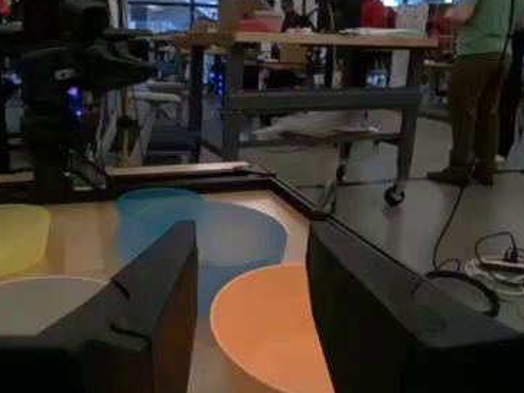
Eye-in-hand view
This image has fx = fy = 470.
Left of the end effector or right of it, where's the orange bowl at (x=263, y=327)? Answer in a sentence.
The orange bowl is positioned to the gripper's right.
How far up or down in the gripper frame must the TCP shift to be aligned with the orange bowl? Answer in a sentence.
In end-effector coordinates, the vertical delta from the gripper's pointing axis to the orange bowl is 20.8 centimeters down.
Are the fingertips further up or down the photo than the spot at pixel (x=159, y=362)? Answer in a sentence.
In the photo, the fingertips appear further up.
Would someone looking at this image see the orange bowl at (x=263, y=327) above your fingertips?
No.
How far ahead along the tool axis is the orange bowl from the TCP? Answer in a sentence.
Moving straight along its axis, the tool tip reaches the level of the orange bowl after 22.0 centimeters.
